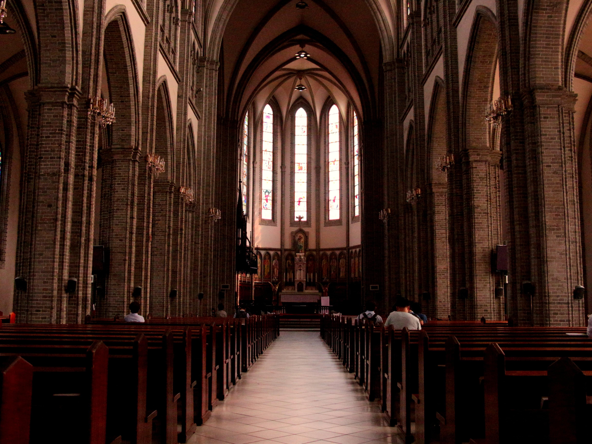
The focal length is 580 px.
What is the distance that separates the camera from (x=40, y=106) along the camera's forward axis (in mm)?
10942

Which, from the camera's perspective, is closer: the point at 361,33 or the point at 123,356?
the point at 123,356

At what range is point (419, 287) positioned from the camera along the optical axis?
20924mm

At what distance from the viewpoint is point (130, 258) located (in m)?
15.0

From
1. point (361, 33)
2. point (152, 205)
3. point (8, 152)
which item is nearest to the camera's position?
point (152, 205)

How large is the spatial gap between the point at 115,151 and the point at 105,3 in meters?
4.18

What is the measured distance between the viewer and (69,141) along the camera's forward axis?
36.4ft

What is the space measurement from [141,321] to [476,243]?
28.8ft

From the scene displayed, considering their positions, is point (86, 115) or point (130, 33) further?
point (130, 33)

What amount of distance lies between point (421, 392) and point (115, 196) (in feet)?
38.4

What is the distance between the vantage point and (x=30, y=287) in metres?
10.5

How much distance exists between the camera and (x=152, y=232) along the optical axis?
19.3 metres

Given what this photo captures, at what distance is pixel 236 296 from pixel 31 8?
24740 mm

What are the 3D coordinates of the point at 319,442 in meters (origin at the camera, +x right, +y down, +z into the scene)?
(0.23, 2.14, 5.58)

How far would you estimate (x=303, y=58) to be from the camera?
40252 mm

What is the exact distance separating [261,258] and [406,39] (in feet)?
78.2

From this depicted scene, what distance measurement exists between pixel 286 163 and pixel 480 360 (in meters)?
42.9

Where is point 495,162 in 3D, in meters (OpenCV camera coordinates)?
(5.30, -1.59, 15.34)

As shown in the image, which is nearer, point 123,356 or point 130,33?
point 123,356

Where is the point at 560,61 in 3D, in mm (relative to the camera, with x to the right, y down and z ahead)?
(5212, -3151, 11348)

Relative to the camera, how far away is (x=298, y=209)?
153 ft

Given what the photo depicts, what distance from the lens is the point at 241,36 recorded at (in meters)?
32.7

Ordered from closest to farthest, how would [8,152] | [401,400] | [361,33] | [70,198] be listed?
[401,400]
[70,198]
[8,152]
[361,33]
